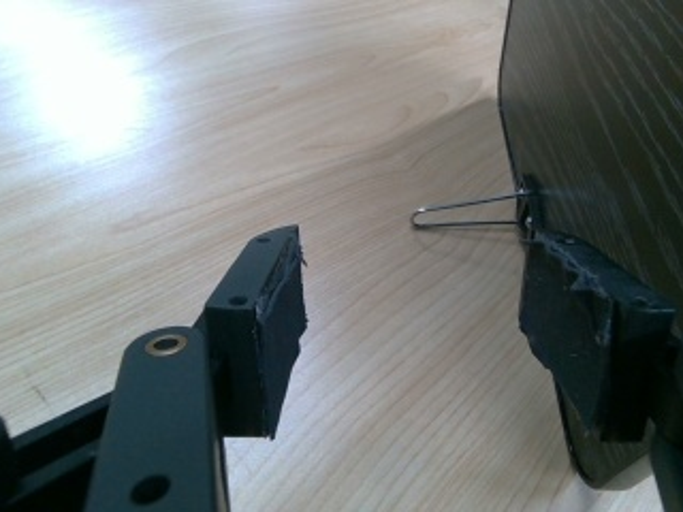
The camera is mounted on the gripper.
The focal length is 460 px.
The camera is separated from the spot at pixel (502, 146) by 33 cm.
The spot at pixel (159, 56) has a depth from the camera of 31 cm.
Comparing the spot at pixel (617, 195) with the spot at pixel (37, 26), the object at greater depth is the spot at pixel (37, 26).
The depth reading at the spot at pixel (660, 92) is 14 cm.
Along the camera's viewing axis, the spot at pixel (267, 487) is 17 cm out.
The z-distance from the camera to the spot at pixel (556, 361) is 9 cm.
